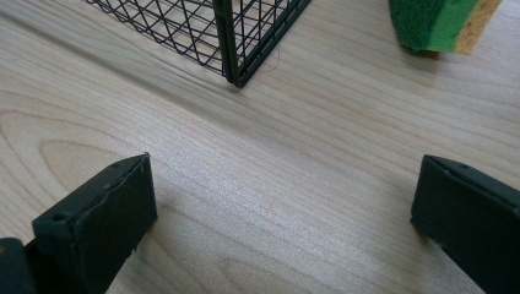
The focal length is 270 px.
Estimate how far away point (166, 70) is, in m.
0.126
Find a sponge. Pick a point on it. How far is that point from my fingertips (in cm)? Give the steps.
Where the fingertips would meet: pixel (280, 162), depth ≈ 11.2 cm
Sponge: pixel (440, 21), depth ≈ 10.6 cm
Forward = object depth − fingertip depth = 10.6 − 11.2 = -0.6 cm
Right of the fingertips ≈ 6.4 cm
Down from the fingertips ≈ -5.7 cm
Straight-line distance = √(forward² + right² + down²) = √((-0.6)² + 6.4² + (-5.7)²) = 8.6 cm
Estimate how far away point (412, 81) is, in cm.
12.1
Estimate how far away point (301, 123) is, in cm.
11.2
